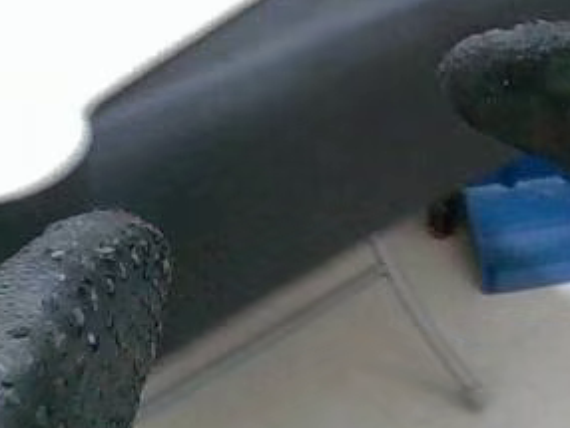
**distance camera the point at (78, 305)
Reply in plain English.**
The point at (78, 305) has a depth from the camera of 8.0 cm.

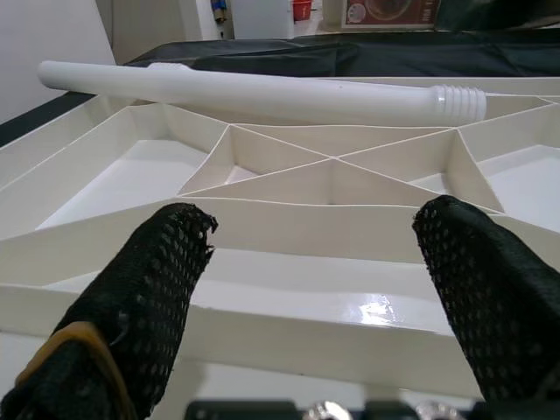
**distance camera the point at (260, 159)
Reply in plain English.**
The point at (260, 159) has a depth from the camera of 26.9 cm.

